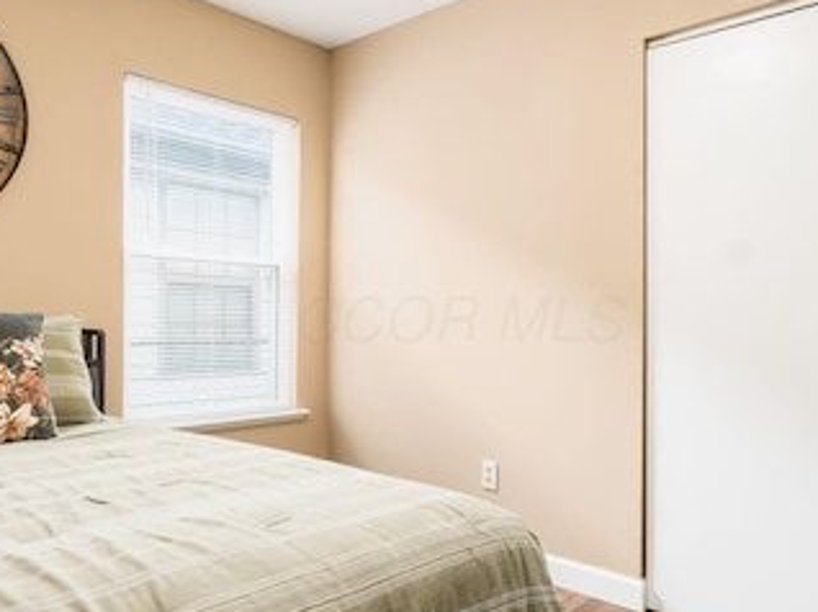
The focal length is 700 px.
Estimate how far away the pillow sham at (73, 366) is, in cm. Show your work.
Edges: (54, 316), (80, 425)
Actual size ≈ 37.8 cm
Size in pixels = √((80 − 54)² + (425 − 316)²) = 112 px
Distance from the camera = focal length × actual size ÷ size in pixels = 700 × 37.8 ÷ 112 = 236.2 cm
